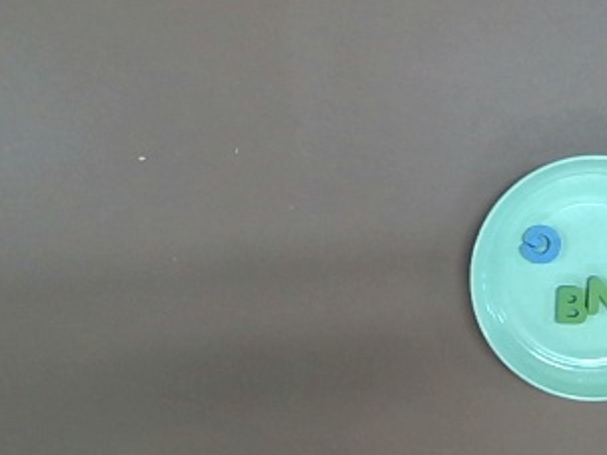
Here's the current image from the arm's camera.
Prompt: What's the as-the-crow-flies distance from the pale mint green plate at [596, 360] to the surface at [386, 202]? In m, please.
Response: Approx. 0.216 m.

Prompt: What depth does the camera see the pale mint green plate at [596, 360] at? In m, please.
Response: Approx. 0.607 m.

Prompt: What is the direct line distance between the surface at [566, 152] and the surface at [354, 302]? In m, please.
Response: Approx. 0.215 m.

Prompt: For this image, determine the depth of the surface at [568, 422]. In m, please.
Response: Approx. 0.623 m.

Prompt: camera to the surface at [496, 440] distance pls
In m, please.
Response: Approx. 0.639 m.

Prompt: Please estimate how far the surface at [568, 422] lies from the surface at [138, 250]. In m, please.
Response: Approx. 0.390 m.

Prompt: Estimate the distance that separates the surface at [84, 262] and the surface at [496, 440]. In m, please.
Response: Approx. 0.382 m.

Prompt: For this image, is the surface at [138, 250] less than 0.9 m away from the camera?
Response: Yes.

